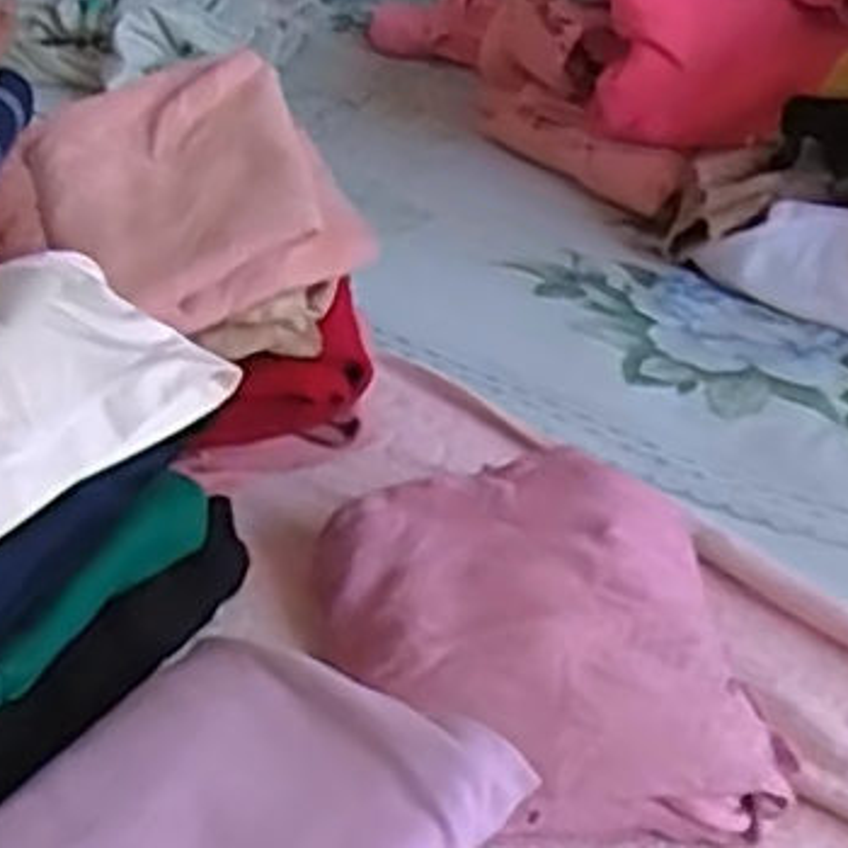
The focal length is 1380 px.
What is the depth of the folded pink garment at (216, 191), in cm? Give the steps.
Endpoints: (48, 245), (312, 142)
Real size ≈ 16.2 cm
Size in the image = √((312 − 48)² + (245 − 142)²) = 283 px
Depth = focal length × real size / size in the image = 1380 × 16.2 / 283 = 79.0 cm
